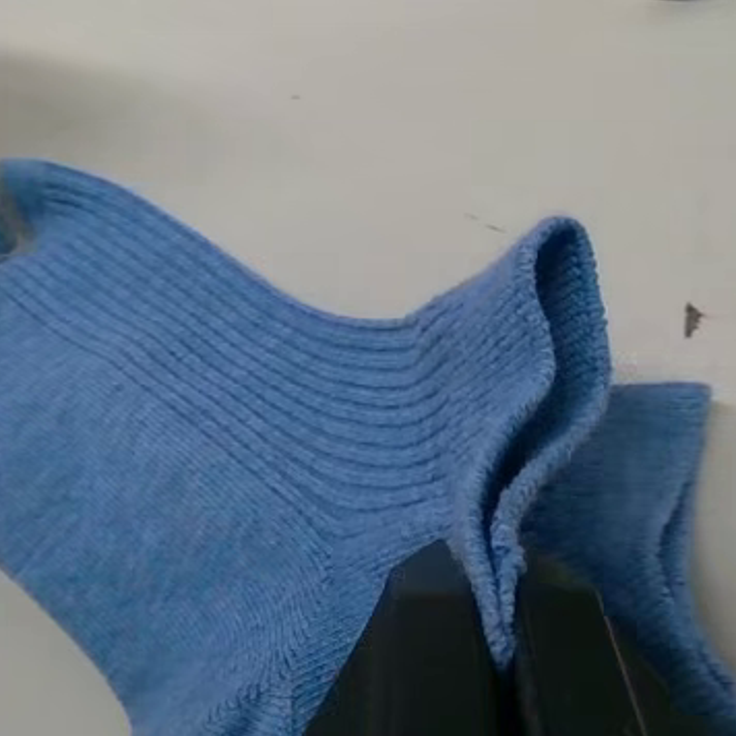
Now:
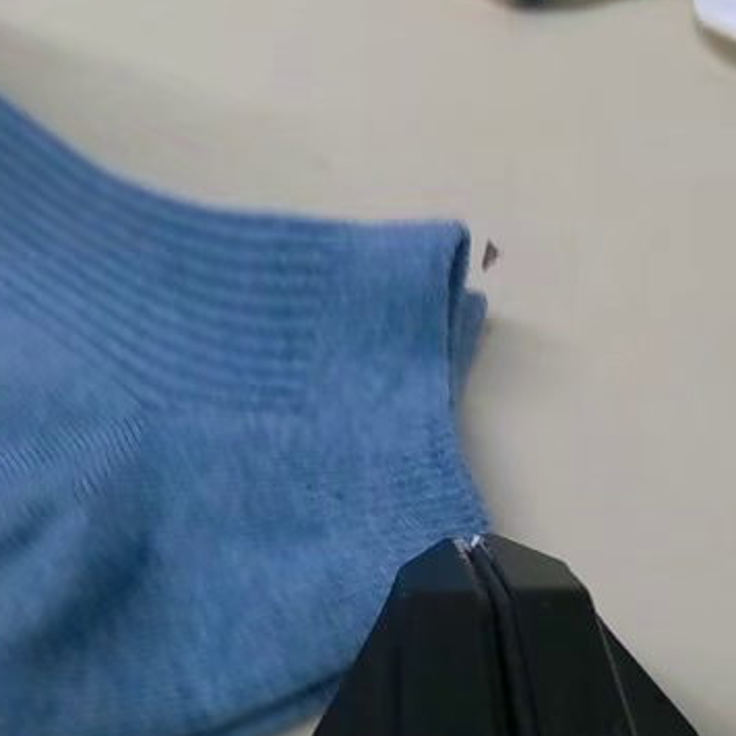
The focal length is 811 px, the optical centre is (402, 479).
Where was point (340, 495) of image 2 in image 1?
hidden
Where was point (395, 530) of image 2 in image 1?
hidden
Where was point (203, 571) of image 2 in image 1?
hidden
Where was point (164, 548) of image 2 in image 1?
hidden
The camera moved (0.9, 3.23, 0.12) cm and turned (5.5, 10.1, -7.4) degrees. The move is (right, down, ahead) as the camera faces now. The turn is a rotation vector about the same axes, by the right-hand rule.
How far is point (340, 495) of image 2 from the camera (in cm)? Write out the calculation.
Same point in image 1: hidden, so can't triangulate
Depth ~ 11.2 cm
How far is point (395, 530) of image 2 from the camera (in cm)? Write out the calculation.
Same point in image 1: hidden, so can't triangulate
Depth ~ 10.7 cm
